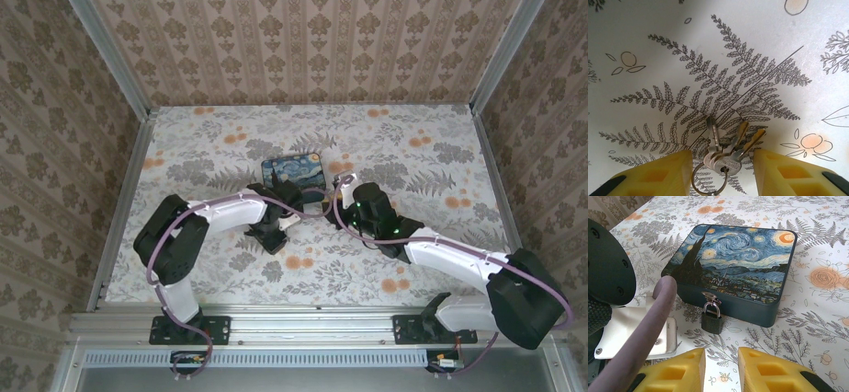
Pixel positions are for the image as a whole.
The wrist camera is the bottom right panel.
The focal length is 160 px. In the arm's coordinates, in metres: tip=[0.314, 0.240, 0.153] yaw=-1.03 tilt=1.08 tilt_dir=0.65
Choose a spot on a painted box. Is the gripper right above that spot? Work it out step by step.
Painted box: at (743, 261)
Going straight down, the gripper lands at: (744, 383)
Offset right in the picture ~ 0.021 m
Offset up in the picture ~ 0.133 m
Picture right, in the arm's axes = (cos(yaw), sin(yaw)) = (cos(-1.03), sin(-1.03)) = (0.515, -0.857)
Picture up, in the arm's axes = (-sin(yaw), cos(yaw)) = (0.857, 0.515)
Move = offset right * picture right + offset up * picture up = 0.021 * (0.515, -0.857) + 0.133 * (0.857, 0.515) = (0.125, 0.050) m
Goal = tip + move = (0.314, 0.240) + (0.125, 0.050) = (0.439, 0.290) m
Length of the move = sqrt(0.125**2 + 0.050**2) = 0.135 m
Lined up (within 0.02 m)? 0.135 >= 0.02, so no
